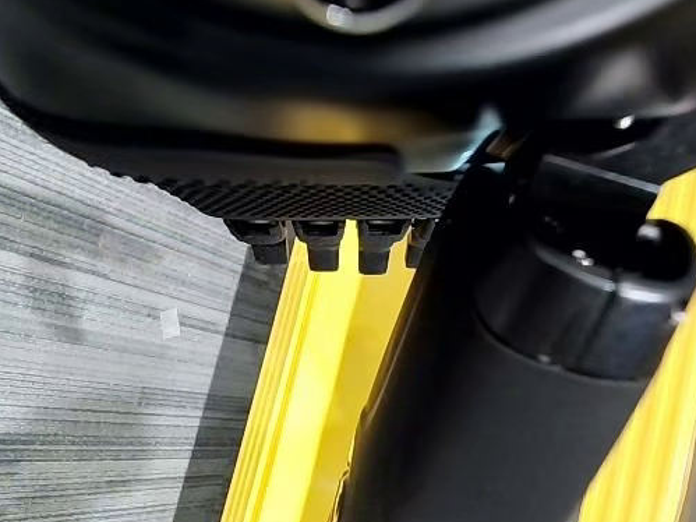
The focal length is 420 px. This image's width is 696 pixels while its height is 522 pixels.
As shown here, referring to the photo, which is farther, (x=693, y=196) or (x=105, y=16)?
(x=693, y=196)

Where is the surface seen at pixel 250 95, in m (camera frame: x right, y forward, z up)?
(-0.011, 0.050, 0.018)

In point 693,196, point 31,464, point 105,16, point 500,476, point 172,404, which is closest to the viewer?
point 105,16

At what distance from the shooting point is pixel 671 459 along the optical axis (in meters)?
0.188

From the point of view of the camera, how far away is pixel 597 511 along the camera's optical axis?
0.196m

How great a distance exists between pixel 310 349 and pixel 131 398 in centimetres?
26.3

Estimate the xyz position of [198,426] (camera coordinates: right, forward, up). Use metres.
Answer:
(-0.234, 0.644, -0.261)

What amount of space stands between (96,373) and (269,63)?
61.0cm

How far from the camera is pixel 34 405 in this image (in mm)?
494

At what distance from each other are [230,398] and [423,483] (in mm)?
675

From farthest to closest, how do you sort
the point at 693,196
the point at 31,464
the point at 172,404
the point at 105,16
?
1. the point at 172,404
2. the point at 31,464
3. the point at 693,196
4. the point at 105,16

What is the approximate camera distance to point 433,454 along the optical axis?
67 mm

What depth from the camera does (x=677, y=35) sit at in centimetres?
4.3

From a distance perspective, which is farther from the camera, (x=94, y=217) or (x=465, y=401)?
(x=94, y=217)

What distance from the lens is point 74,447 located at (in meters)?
0.524

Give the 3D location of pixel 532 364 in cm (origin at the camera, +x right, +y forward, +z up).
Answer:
(2.5, 5.5, -1.4)

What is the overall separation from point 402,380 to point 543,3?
2.04 inches

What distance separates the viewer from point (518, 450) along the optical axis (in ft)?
0.206

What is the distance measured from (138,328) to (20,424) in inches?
6.60

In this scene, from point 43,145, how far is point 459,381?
585 mm

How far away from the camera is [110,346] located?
55.3 centimetres

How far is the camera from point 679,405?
0.630 ft

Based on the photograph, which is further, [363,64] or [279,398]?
[279,398]
